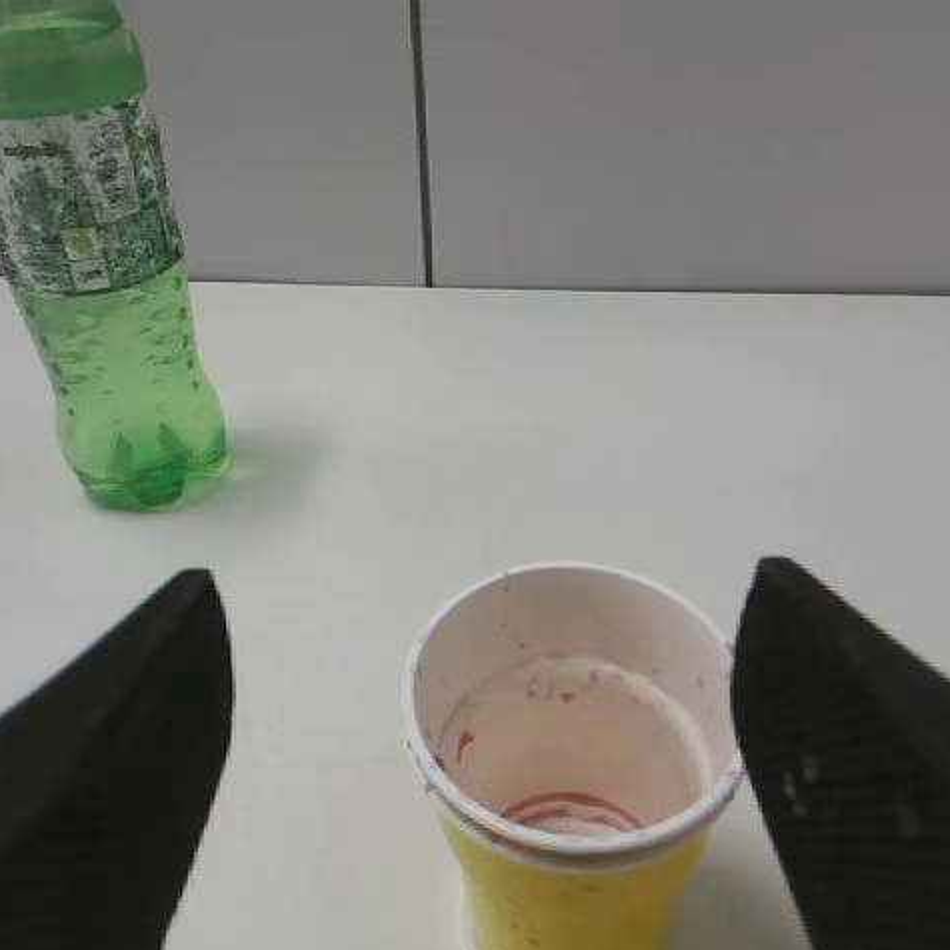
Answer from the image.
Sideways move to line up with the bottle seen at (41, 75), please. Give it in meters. Maybe 0.120 m left.
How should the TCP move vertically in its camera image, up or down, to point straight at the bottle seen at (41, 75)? Up, as the camera sees it.
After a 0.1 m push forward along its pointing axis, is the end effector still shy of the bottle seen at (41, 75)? Yep.
